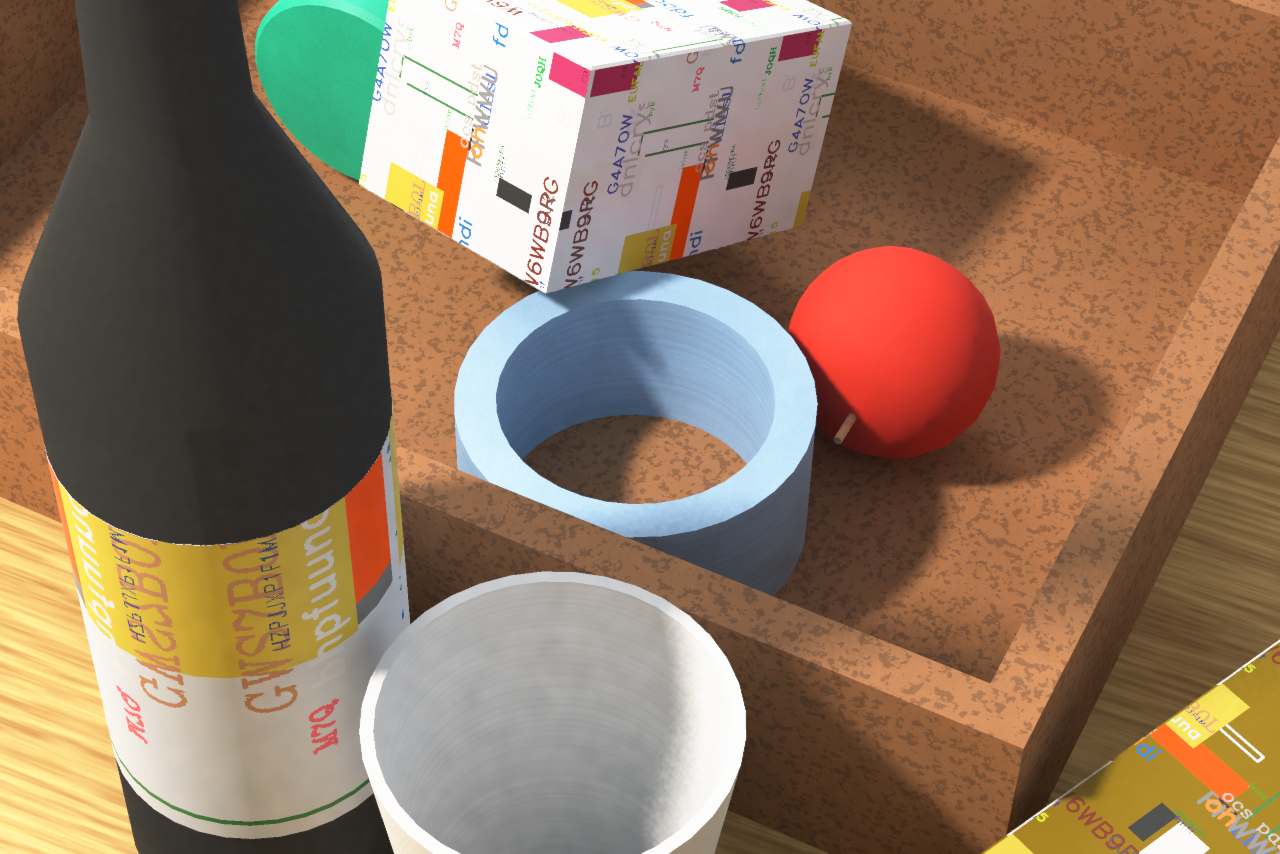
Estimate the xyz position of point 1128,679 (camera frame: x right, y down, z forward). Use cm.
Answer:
(13.3, 6.9, 72.9)

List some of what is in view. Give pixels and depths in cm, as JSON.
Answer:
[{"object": "box", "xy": [601, 126], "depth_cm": 72.2}]

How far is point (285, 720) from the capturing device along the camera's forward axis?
24.08 inches

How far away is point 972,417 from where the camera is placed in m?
0.754

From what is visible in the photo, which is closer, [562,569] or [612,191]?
[562,569]

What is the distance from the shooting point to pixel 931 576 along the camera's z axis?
74.9cm

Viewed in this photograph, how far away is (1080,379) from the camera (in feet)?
2.627

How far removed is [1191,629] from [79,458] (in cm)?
33.1

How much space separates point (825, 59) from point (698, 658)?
0.242 meters

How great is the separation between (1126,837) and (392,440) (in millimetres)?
198

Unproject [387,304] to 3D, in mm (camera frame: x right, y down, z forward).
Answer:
(-77, -37, 818)

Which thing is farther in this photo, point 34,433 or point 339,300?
point 34,433

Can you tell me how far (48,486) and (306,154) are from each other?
0.164 metres

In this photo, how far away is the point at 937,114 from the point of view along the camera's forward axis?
88.1 cm

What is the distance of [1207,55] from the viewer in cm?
82.6

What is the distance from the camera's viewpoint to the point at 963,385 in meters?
0.742

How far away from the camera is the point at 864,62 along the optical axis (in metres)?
0.893

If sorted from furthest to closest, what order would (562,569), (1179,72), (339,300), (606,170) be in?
(1179,72)
(606,170)
(562,569)
(339,300)
